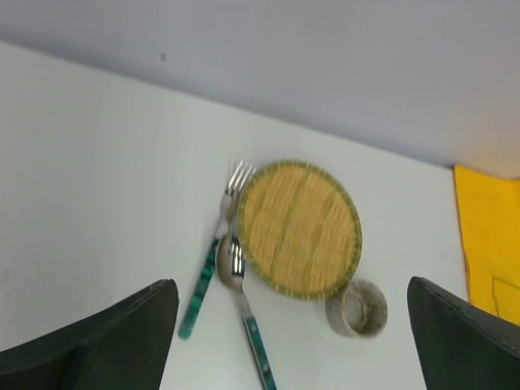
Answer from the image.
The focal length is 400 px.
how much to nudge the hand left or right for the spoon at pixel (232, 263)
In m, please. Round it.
0.06 m left, more or less.

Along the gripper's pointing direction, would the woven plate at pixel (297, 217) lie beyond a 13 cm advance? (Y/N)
Y

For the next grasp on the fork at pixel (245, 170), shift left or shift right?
Left, judging by the image.

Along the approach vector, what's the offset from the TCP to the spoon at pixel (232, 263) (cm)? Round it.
I'd say 18 cm.

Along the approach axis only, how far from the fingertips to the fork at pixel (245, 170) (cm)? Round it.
30 cm forward.

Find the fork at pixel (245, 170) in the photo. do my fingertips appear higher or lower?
The fingertips are lower in the photo.

